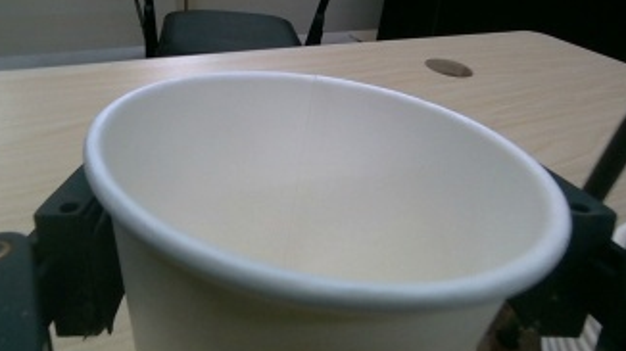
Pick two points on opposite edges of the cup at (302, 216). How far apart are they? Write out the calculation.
Real span ≈ 6.4 cm
Edge pixels: (112, 216), (569, 216)
Span in the image = 569 − 112 = 457 px
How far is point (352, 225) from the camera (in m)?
0.100
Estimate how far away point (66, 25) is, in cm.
132.1
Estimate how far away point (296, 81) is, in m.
0.100
